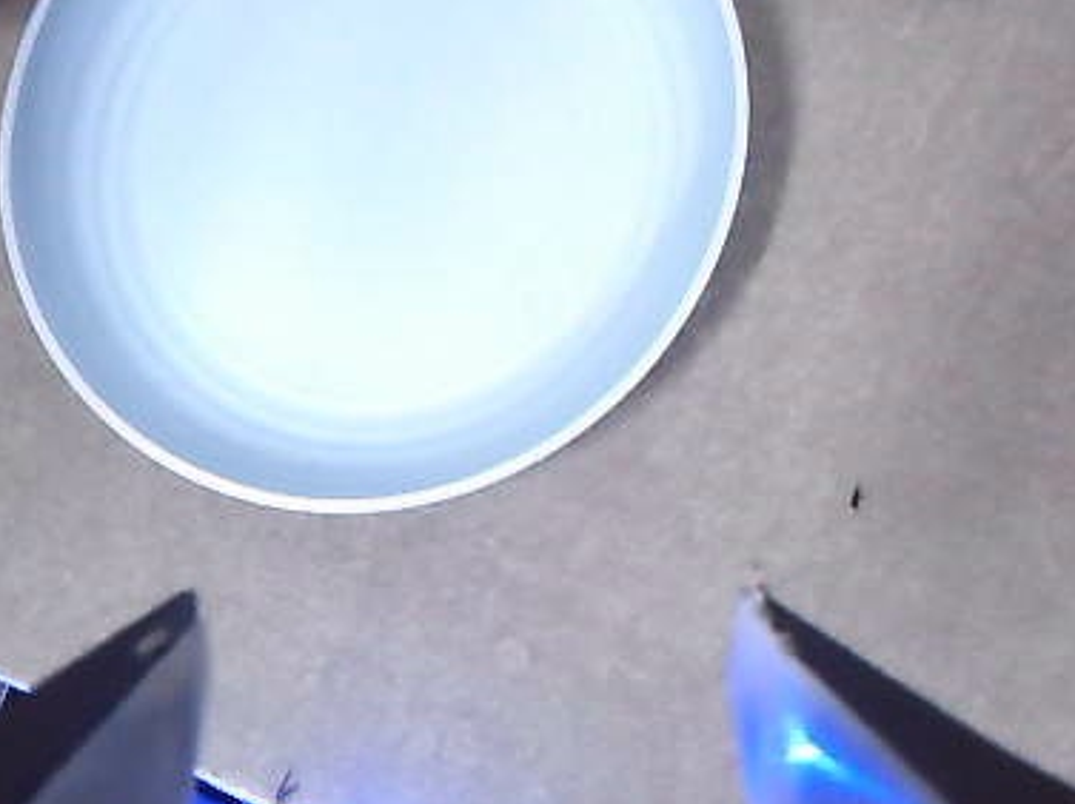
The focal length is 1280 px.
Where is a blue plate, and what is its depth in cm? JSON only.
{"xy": [377, 126], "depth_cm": 35.6}
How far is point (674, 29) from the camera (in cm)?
34.0
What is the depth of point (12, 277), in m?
0.371
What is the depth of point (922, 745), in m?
0.096
